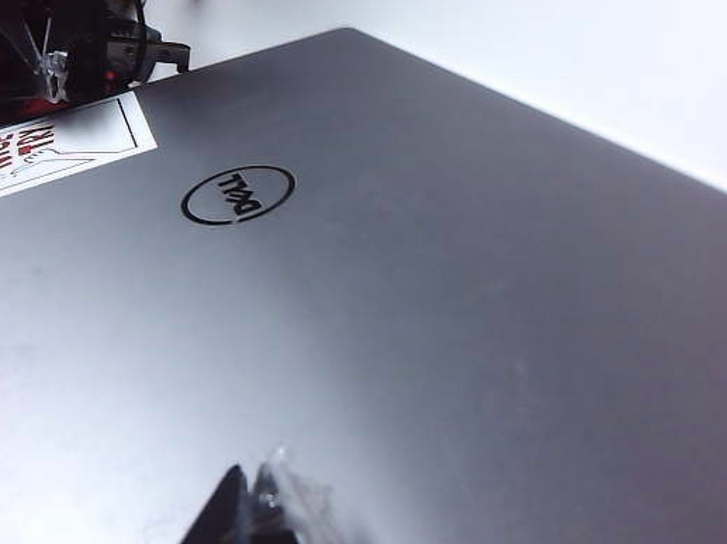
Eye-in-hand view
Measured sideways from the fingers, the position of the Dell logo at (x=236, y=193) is 2 centimetres to the left.
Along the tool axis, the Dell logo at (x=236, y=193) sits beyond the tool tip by 14 centimetres.
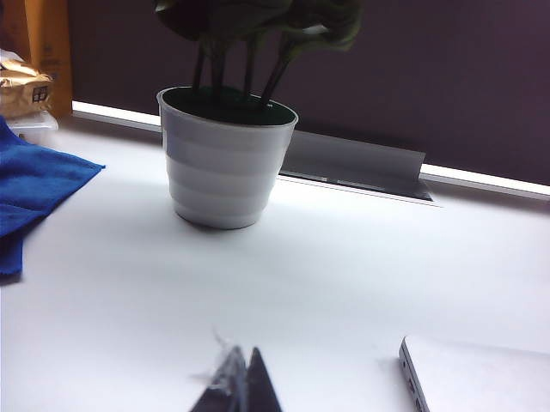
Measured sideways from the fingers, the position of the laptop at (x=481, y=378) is 16 centimetres to the right.
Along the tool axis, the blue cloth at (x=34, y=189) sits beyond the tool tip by 33 centimetres.
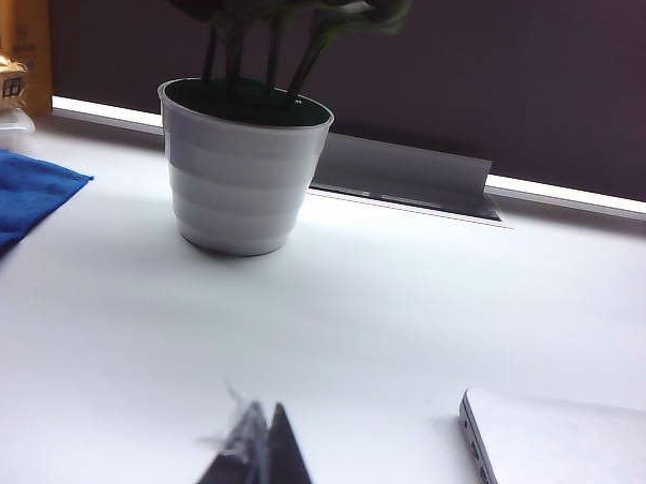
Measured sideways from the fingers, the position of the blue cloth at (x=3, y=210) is 27 centimetres to the left.
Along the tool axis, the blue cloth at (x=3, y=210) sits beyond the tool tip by 32 centimetres.
